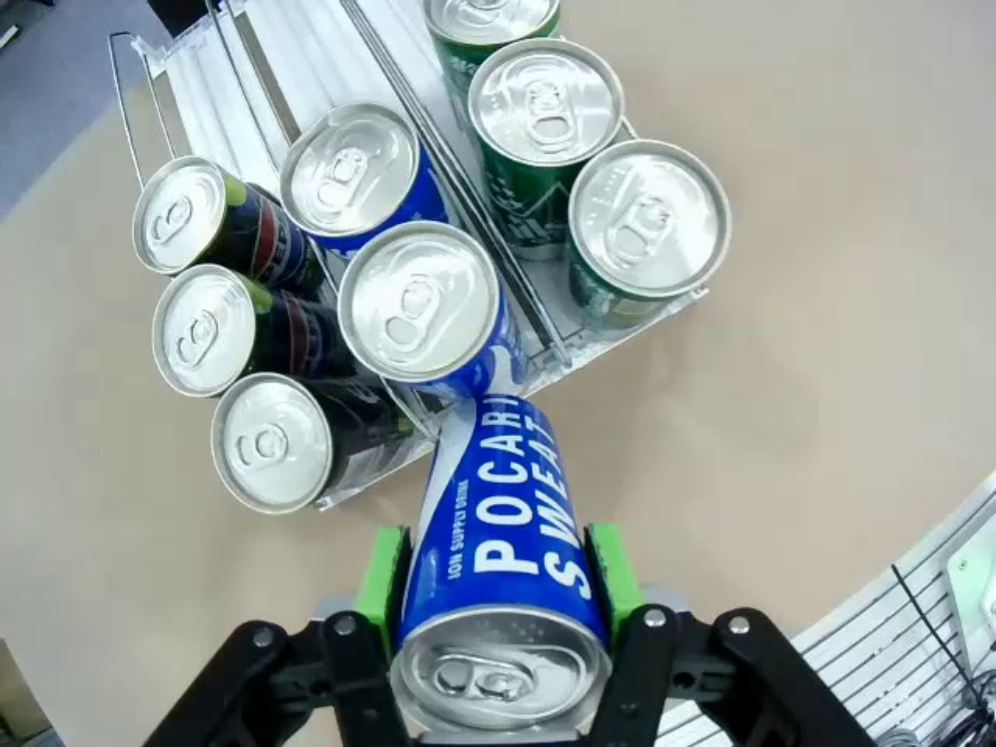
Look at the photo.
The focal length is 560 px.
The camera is 31.2 cm above the table.
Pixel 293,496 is 12.4 cm above the table.
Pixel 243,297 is 12.4 cm above the table.
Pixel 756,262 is 0.0 cm above the table.
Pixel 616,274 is 14.0 cm above the table.
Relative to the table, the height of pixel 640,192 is 14.1 cm.
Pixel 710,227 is 13.9 cm above the table.
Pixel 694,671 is 21.3 cm above the table.
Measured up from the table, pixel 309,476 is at 12.4 cm.
